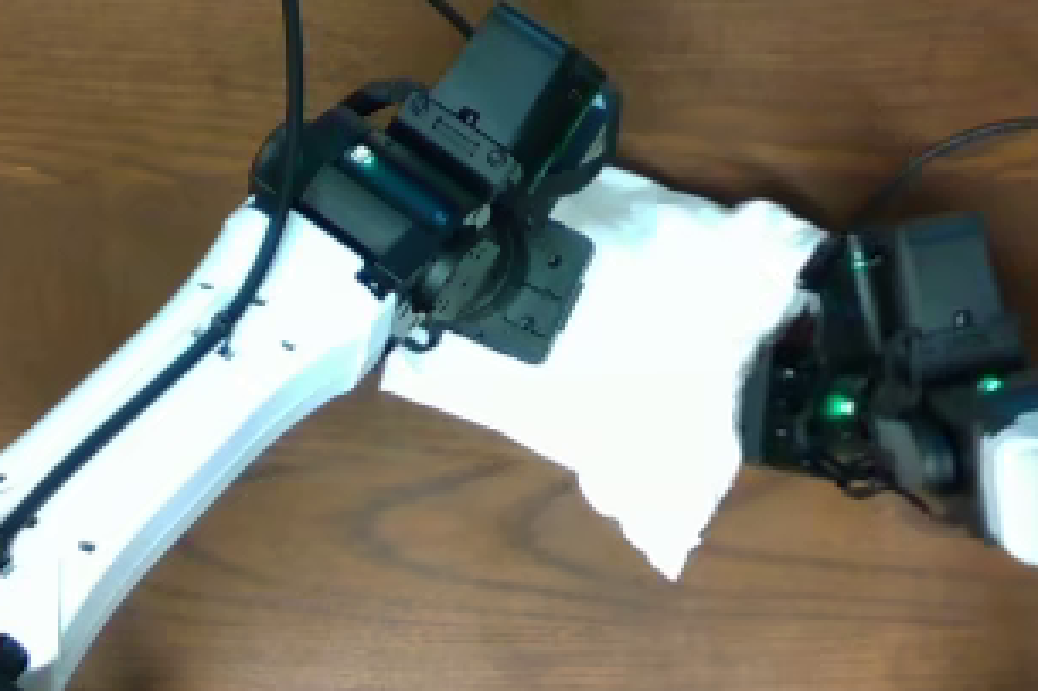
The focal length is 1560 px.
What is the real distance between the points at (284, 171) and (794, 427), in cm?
38.7
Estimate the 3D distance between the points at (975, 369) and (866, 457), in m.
0.09
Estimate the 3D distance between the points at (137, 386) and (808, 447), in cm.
45.0
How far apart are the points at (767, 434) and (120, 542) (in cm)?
44.2
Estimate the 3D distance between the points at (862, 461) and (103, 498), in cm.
45.6
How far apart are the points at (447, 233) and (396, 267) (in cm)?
2.4
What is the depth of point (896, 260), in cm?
72.8
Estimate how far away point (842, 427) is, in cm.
78.6
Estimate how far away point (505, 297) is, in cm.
68.7
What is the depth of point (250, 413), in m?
0.49
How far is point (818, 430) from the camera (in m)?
0.80
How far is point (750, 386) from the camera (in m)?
0.89
